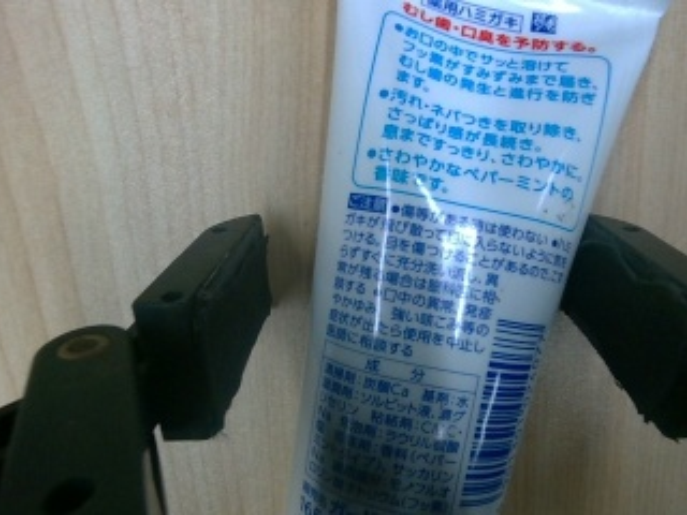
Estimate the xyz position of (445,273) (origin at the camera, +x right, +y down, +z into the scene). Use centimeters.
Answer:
(1.6, 0.2, 7.0)

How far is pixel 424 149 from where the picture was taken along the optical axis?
76mm

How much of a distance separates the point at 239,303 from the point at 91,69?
6.3cm

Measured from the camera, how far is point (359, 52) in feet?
0.247

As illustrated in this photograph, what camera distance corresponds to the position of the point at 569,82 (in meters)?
0.074

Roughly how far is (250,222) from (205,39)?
1.60 inches

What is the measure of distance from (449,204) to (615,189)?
0.050 meters

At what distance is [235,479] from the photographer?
118 mm

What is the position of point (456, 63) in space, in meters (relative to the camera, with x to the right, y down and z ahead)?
(0.018, -0.031, 0.072)

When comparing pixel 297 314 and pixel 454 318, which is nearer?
pixel 454 318

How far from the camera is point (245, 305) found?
8.2 cm

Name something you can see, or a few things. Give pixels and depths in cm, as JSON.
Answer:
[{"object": "tube", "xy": [458, 247], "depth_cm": 7.0}]

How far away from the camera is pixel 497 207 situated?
0.244 ft

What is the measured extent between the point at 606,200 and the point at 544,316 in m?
0.041

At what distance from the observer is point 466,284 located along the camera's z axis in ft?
0.240

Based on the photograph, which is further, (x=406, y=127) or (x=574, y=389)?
(x=574, y=389)

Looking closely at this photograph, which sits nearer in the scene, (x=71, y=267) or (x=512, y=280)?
(x=512, y=280)

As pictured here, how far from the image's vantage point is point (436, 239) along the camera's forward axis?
7.0 cm
